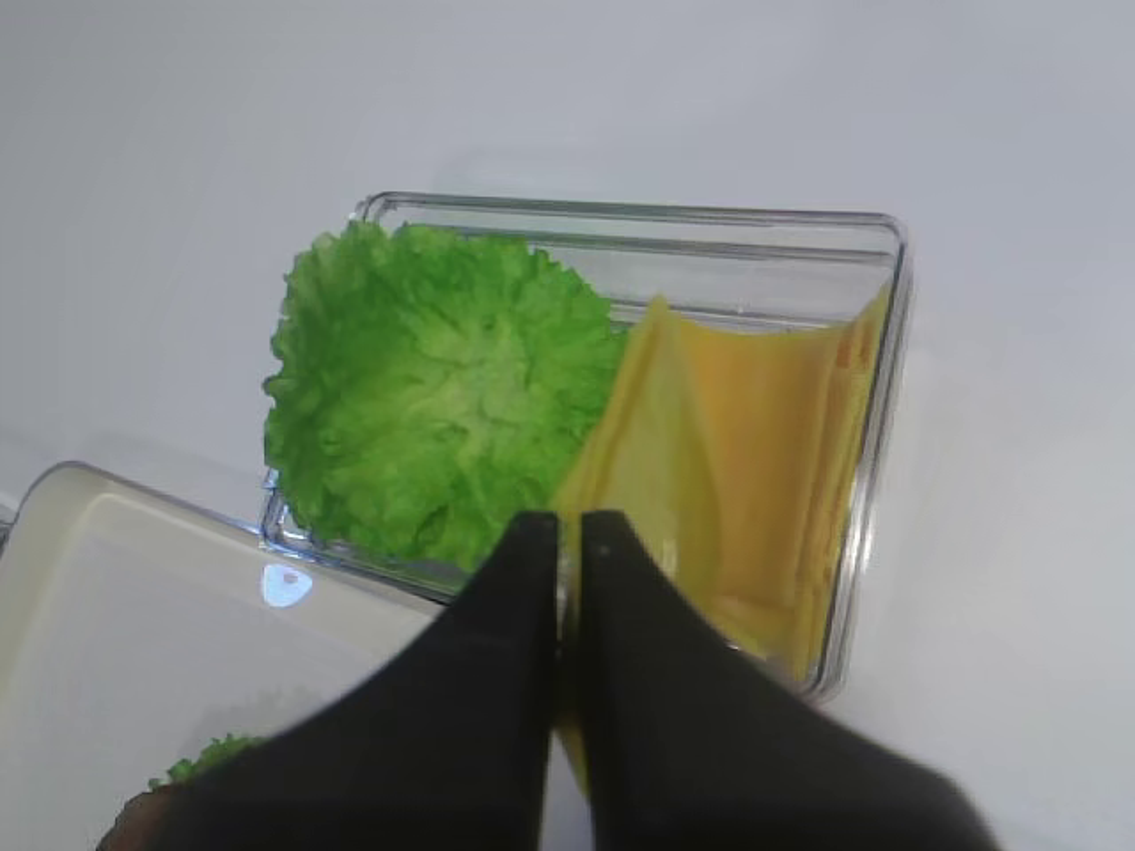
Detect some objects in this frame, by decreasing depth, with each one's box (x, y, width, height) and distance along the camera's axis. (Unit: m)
white tray: [0, 465, 589, 386]; 0.399 m
clear plastic container: [262, 193, 650, 506]; 0.327 m
green lettuce leaf: [264, 223, 360, 348]; 0.314 m

